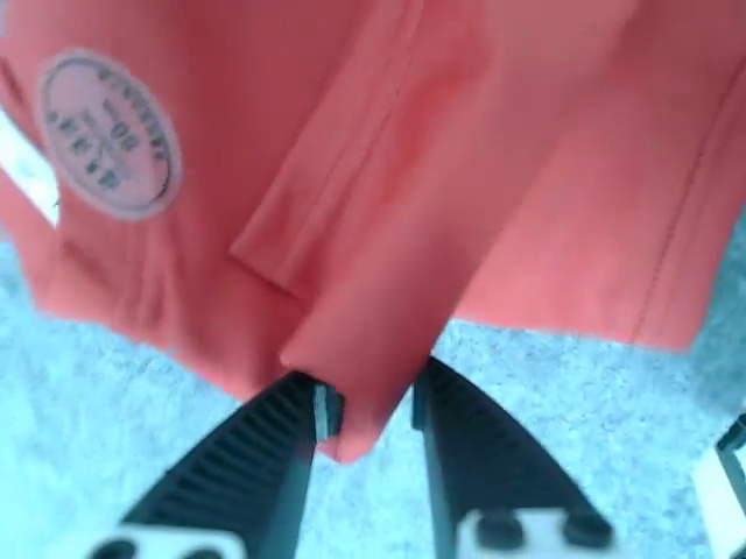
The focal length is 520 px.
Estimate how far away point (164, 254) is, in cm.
14.7
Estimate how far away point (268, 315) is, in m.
0.151
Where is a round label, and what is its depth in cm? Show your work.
Location: (106, 135)
Endpoints: (60, 170), (154, 98)
Size in pixels = sqrt((154 - 60)^2 + (170 - 98)^2) = 118 px
Actual size: about 3.3 cm
Distance = focal length * actual size / size in pixels = 520 * 3.3 / 118 = 14.5 cm
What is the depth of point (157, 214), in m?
0.145
